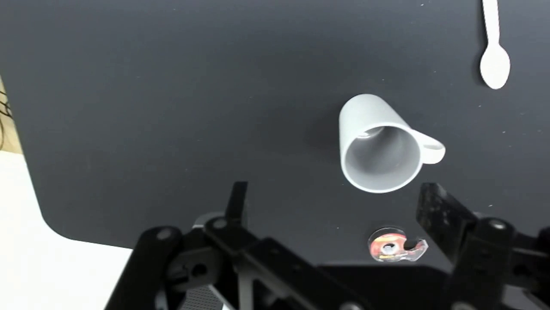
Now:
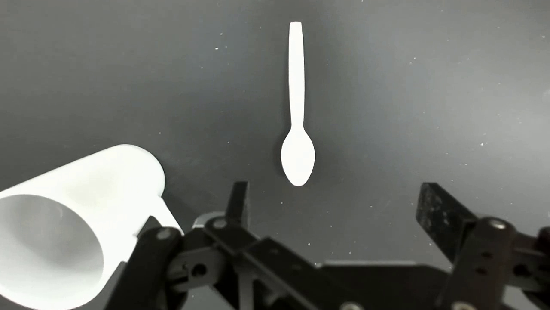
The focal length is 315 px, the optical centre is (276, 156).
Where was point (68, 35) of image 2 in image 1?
[314, 29]
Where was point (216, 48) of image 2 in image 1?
[422, 3]
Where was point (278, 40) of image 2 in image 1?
out of view
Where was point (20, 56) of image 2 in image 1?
[284, 53]
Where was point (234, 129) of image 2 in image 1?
[439, 60]
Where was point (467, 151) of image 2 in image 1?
out of view
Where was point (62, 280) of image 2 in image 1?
[378, 178]
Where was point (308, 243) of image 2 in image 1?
[504, 132]
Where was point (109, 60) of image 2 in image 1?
[343, 38]
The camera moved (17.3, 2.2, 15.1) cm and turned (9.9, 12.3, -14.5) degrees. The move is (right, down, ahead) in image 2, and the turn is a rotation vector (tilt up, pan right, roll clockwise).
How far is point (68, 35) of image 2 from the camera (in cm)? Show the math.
Same point in image 1: (314, 29)
Lens distortion: small
With the camera's turn undone = (314, 29) rotated by (-9.9, -12.3, 14.5) degrees = (269, 94)
Shift in x = 269 - 68 = 201 px
Pixels from centre = 269 - 276 = -7 px
Depth = (focal length · move right - pixels from centre · move ahead) / shift = (315 · 17.3 - (-7) · 15.1) / 201 = (5449.5 - (-105.7)) / 201 = 5555.2 / 201 = 27.6 cm
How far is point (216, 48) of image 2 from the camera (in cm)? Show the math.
Same point in image 1: (422, 3)
Lens distortion: small
With the camera's turn undone = (422, 3) rotated by (-9.9, -12.3, 14.5) degrees = (364, 101)
Shift in x = 364 - 216 = 148 px
Pixels from centre = 364 - 276 = 88 px
Depth = (focal length · move right - pixels from centre · move ahead) / shift = (315 · 17.3 - 88 · 15.1) / 148 = (5449.5 - 1328.8) / 148 = 4120.7 / 148 = 27.8 cm
